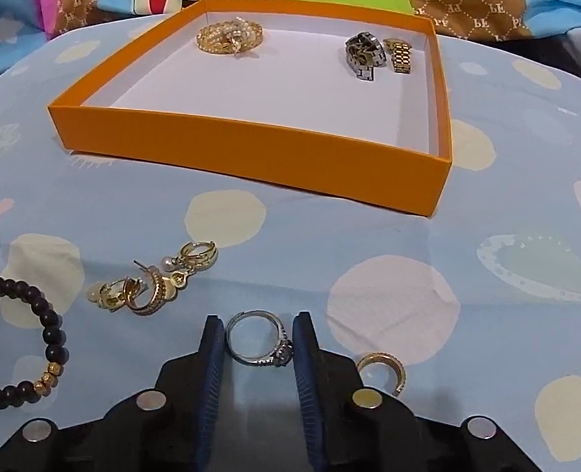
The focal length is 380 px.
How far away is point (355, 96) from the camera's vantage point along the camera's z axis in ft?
0.751

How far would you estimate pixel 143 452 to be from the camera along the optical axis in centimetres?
6.1

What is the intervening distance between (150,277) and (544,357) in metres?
0.158

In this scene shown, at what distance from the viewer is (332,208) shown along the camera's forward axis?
165mm

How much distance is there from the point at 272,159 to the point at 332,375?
101mm

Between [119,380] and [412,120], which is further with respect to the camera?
[412,120]

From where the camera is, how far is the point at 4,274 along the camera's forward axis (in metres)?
0.146

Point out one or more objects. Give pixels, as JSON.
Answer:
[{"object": "silver ring", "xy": [257, 341]}]

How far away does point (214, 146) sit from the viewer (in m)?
0.167

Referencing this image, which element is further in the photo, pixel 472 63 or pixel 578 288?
pixel 472 63

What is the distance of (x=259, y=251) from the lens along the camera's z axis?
5.99 inches

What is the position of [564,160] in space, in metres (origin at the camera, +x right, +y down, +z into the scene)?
(0.174, -0.047, 0.191)

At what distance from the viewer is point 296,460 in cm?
10.2

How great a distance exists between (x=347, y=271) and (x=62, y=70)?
32.9 cm

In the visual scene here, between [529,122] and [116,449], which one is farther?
[529,122]

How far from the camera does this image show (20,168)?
0.648 ft

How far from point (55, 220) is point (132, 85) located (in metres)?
0.127

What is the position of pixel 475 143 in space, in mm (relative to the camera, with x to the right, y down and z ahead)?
(108, -53, 198)
